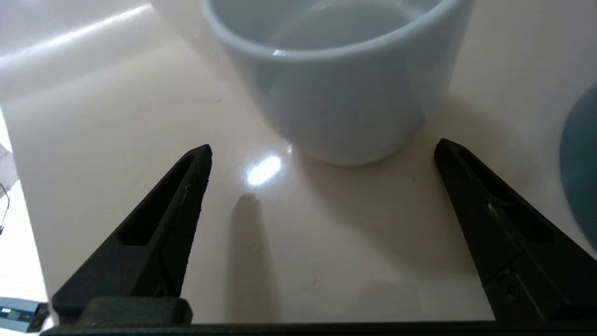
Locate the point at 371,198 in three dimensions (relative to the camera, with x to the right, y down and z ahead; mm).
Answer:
(32, 14, 136)

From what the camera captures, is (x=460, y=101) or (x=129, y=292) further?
(x=460, y=101)

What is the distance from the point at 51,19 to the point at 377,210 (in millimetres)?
358

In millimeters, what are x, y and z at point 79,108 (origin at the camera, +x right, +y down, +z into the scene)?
(-161, -42, 219)

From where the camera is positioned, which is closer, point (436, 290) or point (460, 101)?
point (436, 290)

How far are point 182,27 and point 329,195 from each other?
0.183 m

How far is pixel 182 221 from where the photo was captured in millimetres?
93

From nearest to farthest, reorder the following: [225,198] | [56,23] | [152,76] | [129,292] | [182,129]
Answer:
1. [129,292]
2. [225,198]
3. [182,129]
4. [152,76]
5. [56,23]

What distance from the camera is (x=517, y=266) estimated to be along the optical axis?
0.074 m

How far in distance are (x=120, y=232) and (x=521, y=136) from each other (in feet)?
0.513

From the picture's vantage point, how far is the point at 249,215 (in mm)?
147

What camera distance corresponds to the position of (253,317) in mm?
126

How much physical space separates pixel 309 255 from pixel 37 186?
0.184 meters

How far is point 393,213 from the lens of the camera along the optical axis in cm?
13.1

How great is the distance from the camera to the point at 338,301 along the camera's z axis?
121mm

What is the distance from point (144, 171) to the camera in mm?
177

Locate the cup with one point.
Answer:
(345, 80)

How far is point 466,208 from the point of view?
9.9 cm
